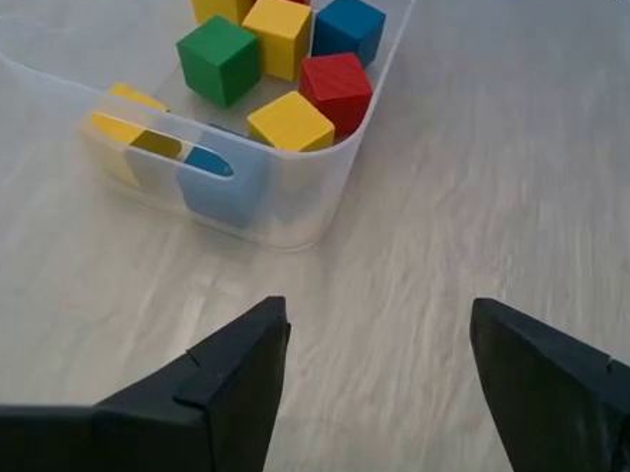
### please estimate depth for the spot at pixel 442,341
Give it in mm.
Close to 201 millimeters.

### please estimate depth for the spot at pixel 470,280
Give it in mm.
Close to 217 millimeters.

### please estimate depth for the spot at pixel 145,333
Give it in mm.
Close to 194 millimeters.

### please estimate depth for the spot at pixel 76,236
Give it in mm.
Close to 213 millimeters.

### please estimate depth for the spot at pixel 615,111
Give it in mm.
Close to 283 millimeters.

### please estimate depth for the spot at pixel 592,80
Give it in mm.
Close to 296 millimeters.

